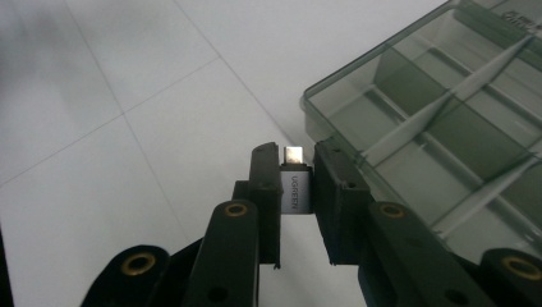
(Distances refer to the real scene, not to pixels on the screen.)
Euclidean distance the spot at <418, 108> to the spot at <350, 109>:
4.3 cm.
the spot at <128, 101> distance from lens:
22.6 cm.
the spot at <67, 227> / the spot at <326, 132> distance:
18.2 cm.
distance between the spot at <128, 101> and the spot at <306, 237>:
17.6 cm.
